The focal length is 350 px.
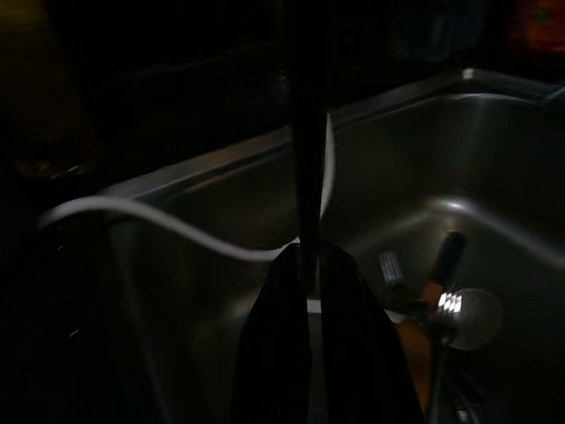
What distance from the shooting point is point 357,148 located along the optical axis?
1.398 feet

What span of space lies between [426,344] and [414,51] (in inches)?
15.22

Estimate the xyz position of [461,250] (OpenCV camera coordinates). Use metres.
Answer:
(0.250, 0.046, 0.487)

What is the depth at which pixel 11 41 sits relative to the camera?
27.1 cm

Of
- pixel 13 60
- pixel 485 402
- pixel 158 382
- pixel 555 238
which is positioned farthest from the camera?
pixel 555 238

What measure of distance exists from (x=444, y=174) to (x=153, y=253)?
418 millimetres

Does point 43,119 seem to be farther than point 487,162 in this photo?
No

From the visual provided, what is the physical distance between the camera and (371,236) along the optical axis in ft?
1.630

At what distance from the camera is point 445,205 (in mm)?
528

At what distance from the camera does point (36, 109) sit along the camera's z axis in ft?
0.988

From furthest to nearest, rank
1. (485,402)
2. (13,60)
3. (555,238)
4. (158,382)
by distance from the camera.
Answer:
1. (555,238)
2. (485,402)
3. (13,60)
4. (158,382)

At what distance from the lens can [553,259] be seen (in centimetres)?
44.8

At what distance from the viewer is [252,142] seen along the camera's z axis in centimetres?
37.6

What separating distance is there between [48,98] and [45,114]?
14mm

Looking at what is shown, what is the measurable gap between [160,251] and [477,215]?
1.454ft

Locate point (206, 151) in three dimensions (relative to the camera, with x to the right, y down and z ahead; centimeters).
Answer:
(-7.9, -6.8, 36.2)

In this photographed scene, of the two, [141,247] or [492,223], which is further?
[492,223]

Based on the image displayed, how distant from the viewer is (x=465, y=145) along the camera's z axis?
485mm

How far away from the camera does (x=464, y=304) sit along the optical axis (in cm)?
39.8

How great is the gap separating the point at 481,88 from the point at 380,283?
0.297 meters

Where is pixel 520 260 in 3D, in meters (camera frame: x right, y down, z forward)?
(0.319, 0.057, 0.466)

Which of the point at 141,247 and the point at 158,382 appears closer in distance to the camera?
the point at 158,382

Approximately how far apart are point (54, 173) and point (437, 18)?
497 millimetres
